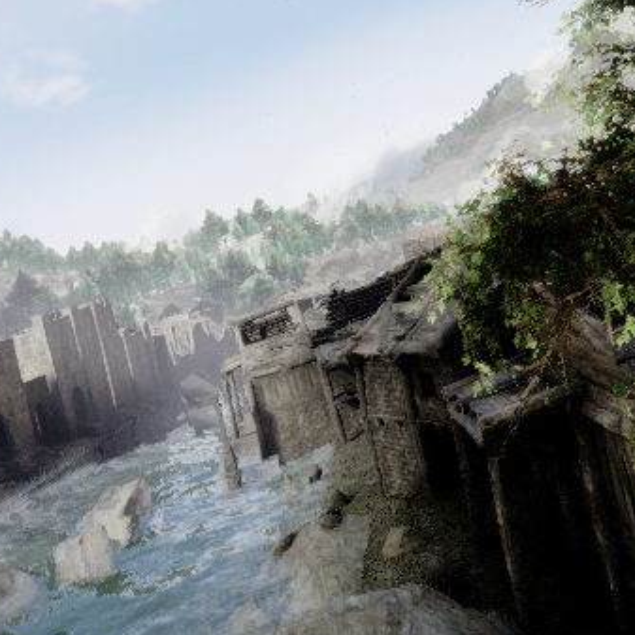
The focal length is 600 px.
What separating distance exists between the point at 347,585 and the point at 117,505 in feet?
62.0

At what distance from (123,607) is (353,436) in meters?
18.7

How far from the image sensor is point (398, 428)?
26.0 m

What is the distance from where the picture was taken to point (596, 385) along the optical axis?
46.2 ft

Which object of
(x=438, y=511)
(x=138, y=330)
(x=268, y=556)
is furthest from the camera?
(x=138, y=330)

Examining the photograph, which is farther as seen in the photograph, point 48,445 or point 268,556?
point 48,445

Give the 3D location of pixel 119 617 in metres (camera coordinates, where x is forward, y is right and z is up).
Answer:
(25.22, -8.40, -12.47)

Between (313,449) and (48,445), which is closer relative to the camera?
(313,449)

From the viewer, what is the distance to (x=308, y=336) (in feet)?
139

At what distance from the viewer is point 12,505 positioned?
41.2 meters

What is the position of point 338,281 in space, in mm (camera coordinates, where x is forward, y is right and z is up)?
(80872, 2093, 4792)

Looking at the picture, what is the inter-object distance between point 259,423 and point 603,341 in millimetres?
30889

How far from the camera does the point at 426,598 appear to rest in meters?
15.4

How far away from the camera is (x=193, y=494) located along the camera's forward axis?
39.2 meters

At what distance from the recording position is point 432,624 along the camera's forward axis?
14.2 m

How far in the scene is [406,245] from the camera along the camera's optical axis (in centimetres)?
7047

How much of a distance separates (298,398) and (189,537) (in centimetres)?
1252

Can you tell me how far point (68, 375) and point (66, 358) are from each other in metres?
1.75

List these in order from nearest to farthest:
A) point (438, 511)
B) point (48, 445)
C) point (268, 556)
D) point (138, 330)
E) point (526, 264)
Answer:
point (526, 264) < point (438, 511) < point (268, 556) < point (48, 445) < point (138, 330)

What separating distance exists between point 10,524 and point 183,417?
26.8 meters

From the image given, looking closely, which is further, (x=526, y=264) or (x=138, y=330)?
(x=138, y=330)

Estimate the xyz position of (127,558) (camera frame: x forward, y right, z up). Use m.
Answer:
(31.17, -10.05, -12.49)

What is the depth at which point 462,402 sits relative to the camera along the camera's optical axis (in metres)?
17.2
